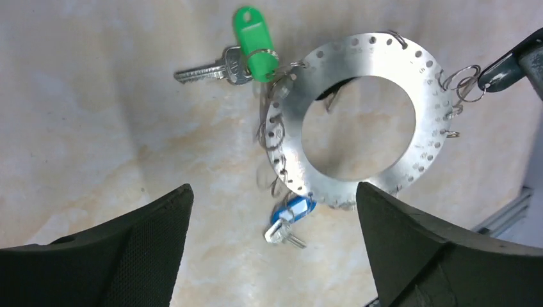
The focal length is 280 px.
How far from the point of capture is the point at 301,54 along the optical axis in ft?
0.69

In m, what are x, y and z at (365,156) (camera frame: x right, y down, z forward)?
(0.091, 0.003, 0.280)

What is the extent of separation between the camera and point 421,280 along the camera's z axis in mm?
82

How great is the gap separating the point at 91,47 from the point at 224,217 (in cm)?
13.6

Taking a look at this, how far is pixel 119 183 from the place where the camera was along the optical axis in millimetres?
165

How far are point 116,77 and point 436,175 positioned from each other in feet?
1.26

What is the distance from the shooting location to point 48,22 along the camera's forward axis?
0.427 feet

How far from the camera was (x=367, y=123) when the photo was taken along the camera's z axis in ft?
0.88

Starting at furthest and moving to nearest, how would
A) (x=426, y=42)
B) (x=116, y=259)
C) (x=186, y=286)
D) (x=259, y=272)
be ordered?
(x=426, y=42), (x=259, y=272), (x=186, y=286), (x=116, y=259)

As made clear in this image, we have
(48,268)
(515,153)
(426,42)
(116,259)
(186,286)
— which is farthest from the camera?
(515,153)

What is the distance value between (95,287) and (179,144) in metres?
0.12

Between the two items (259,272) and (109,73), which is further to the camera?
(259,272)

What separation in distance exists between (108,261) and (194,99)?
12.0cm

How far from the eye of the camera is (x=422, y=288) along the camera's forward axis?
8.0cm

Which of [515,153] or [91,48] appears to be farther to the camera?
[515,153]

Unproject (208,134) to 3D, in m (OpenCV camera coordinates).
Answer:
(-0.046, -0.013, 0.187)

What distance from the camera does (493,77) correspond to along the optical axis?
178 millimetres

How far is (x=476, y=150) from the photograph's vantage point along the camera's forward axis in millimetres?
418

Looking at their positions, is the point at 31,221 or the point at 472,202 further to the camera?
the point at 472,202

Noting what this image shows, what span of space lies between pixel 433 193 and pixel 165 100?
0.37 meters

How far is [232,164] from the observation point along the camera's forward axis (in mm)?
203

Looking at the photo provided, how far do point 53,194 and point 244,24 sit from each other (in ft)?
0.49

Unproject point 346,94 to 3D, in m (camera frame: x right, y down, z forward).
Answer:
(0.063, -0.052, 0.244)
